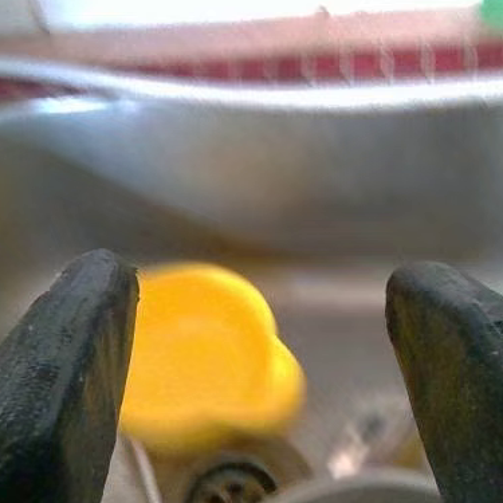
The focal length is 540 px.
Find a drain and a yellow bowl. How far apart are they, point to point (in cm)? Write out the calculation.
Drain: pixel (231, 487), depth ~ 27.8 cm
Yellow bowl: pixel (213, 376), depth ~ 26.6 cm
Gap in the image plane ~ 6.2 cm
Depth gap = 27.8 - 26.6 = 1.2 cm
Distance = sqrt(gap in the image plane**2 + depth gap**2) = sqrt(6.2**2 + 1.2**2) = 6.3 cm
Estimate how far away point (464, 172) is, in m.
0.273
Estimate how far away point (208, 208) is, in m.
0.327
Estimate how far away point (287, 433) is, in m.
0.286
